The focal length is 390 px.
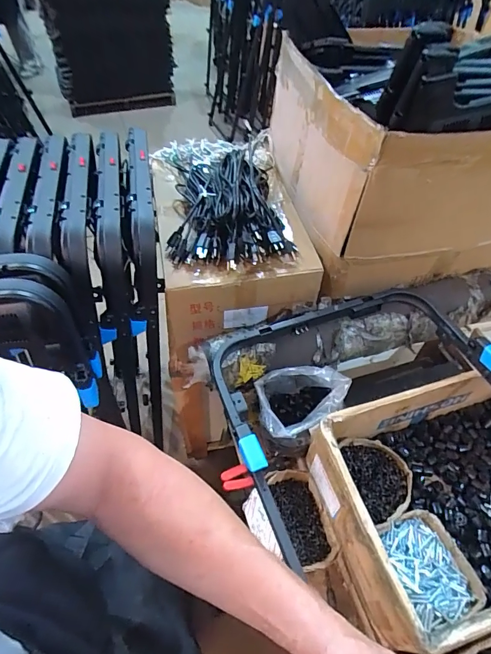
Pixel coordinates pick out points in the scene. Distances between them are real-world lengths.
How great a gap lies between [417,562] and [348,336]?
41.8cm

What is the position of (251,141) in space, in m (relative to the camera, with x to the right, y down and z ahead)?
(0.016, -0.525, 1.109)

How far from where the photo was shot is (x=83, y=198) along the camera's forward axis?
0.77 meters

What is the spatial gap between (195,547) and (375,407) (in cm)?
47.3

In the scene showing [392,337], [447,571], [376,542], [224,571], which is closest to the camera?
[224,571]

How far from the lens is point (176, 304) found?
83.9cm

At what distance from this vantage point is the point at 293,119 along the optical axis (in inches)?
38.07

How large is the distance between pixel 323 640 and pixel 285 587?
4.6 centimetres

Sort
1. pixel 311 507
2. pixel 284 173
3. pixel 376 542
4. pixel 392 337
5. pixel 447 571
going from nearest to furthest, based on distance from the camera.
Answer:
pixel 376 542 → pixel 447 571 → pixel 311 507 → pixel 392 337 → pixel 284 173

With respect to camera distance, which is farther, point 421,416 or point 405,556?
point 421,416

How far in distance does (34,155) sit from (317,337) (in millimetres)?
780

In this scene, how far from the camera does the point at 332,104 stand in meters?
0.72

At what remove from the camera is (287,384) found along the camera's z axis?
88.1 cm

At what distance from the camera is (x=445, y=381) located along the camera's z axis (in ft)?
2.46

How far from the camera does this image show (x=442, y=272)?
92.1 cm

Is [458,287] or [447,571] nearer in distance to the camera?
[447,571]

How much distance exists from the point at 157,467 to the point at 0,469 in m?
0.15

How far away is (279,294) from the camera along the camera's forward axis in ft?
2.83

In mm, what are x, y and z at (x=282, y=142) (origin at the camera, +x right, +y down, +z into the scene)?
(104, -514, 1090)

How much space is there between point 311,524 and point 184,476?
0.47 m

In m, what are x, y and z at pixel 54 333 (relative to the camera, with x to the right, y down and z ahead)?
(-0.317, 0.010, 0.650)

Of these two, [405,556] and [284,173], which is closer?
[405,556]

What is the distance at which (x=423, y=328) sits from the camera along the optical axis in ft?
2.83
